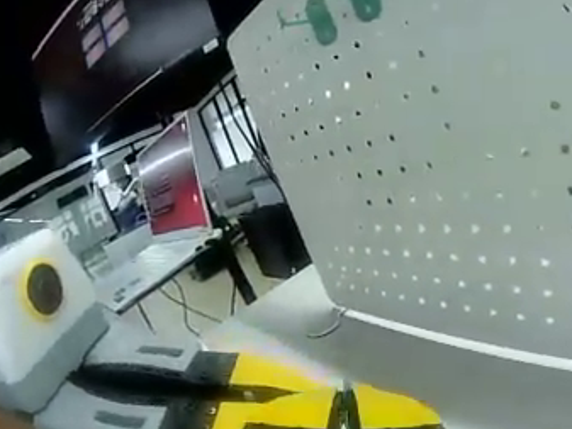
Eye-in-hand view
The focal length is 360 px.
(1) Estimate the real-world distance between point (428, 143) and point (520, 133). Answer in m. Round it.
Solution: 0.07 meters.
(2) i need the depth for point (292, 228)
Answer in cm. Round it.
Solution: 267 centimeters.
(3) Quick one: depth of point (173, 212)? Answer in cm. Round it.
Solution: 80 centimeters.
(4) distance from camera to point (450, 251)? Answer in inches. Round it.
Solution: 10 inches.
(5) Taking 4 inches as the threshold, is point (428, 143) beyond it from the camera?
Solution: Yes.
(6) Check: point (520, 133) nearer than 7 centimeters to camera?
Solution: No.
